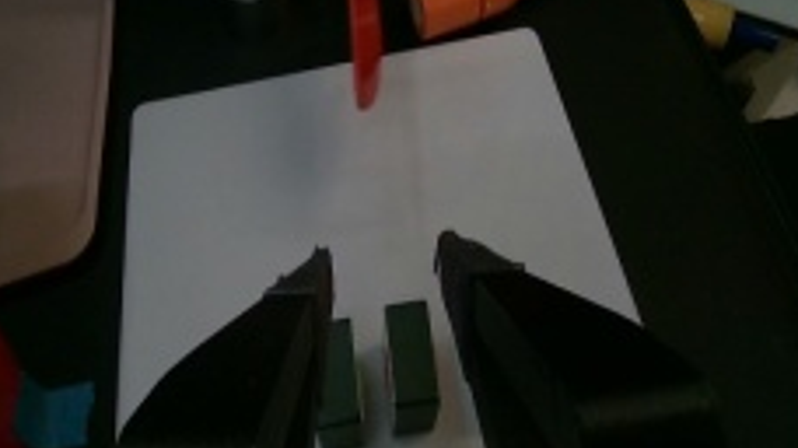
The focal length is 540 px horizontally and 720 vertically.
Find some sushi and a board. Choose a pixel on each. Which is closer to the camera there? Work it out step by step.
Sushi: at (414, 358), depth: about 23.4 cm
Board: at (456, 148), depth: about 32.1 cm
Depths: 23.4 < 32.1
Answer: sushi
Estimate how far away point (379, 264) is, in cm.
29.2
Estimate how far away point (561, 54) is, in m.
0.352
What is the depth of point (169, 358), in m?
0.274
